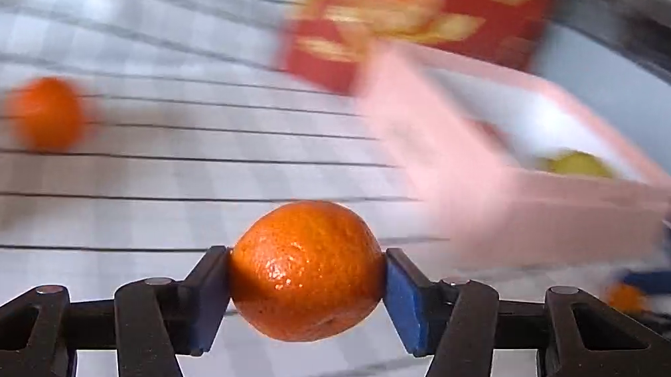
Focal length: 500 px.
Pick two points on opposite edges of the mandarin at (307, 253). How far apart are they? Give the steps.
Physical size ≈ 4.2 cm
Opposite edges: (307, 200), (307, 342)
Apparent size = 342 - 200 = 142 px
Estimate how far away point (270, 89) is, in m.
0.42
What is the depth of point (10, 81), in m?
0.31
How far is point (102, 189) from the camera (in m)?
0.25
